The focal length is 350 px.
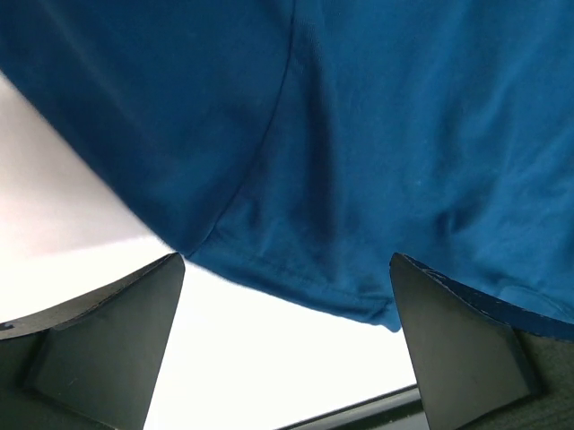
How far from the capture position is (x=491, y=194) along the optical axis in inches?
7.48

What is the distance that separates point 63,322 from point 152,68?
0.314ft

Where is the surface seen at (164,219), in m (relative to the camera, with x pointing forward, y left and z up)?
(0.162, 0.054, 0.002)

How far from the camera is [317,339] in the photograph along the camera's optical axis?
0.735 feet

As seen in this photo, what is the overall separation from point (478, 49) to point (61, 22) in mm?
167

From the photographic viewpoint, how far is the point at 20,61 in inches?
4.92

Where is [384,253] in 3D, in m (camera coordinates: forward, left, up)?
(0.195, -0.057, -0.016)

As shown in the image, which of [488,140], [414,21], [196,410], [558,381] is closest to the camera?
[558,381]

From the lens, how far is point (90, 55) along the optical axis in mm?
126

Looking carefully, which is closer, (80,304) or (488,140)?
(80,304)

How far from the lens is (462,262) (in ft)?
0.70

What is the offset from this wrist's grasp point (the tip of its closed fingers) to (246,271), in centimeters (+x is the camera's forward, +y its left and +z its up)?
(3.4, 1.7, -0.8)

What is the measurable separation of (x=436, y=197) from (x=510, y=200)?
4.9 cm

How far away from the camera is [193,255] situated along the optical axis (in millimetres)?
173

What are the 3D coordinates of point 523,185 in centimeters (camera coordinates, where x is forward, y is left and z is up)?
(19.2, -13.5, 2.2)

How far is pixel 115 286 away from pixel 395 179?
5.21 inches

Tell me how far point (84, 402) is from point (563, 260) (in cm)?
27.8

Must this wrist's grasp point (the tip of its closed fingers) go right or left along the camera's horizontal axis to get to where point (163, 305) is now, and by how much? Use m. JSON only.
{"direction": "left", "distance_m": 0.042}

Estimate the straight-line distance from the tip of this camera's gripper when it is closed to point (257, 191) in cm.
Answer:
3.6

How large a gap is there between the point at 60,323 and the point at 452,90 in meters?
0.17

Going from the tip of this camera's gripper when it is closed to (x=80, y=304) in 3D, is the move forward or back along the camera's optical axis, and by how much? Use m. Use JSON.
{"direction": "back", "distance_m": 0.057}

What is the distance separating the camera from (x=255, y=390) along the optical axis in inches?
9.28

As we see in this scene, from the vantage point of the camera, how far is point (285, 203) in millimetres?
166

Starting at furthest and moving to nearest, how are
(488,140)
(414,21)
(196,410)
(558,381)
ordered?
(196,410) > (488,140) > (414,21) > (558,381)

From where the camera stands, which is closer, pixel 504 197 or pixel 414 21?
pixel 414 21

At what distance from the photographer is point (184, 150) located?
0.15m

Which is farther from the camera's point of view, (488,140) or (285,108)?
(488,140)
